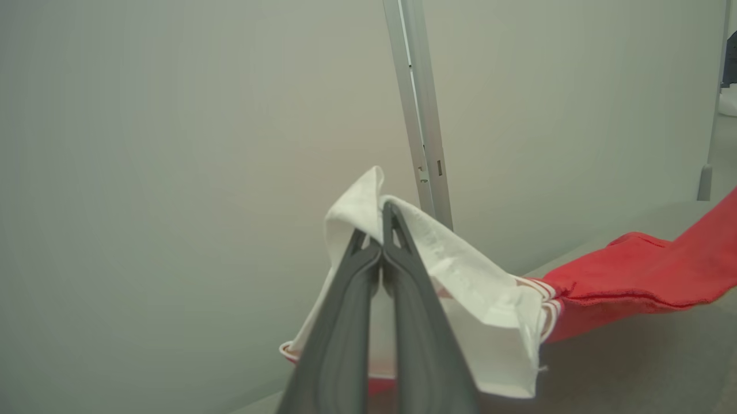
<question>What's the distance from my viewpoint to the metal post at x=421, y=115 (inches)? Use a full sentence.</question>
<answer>In camera coordinates, the metal post at x=421, y=115 has a depth of 22 in.</answer>
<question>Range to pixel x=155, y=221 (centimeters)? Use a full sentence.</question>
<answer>Along the camera's viewing axis, pixel x=155, y=221 is 46 cm out.</answer>
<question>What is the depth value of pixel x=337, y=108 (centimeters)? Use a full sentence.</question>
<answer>Pixel x=337, y=108 has a depth from the camera of 51 cm.</answer>
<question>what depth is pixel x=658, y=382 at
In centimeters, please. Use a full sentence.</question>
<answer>Measured from the camera, pixel x=658, y=382 is 24 cm away.</answer>
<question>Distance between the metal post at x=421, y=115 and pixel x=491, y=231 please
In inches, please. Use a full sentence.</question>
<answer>A straight line from the metal post at x=421, y=115 to pixel x=491, y=231 would be 13 in long.</answer>
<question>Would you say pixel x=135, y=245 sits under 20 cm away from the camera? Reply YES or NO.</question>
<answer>NO</answer>
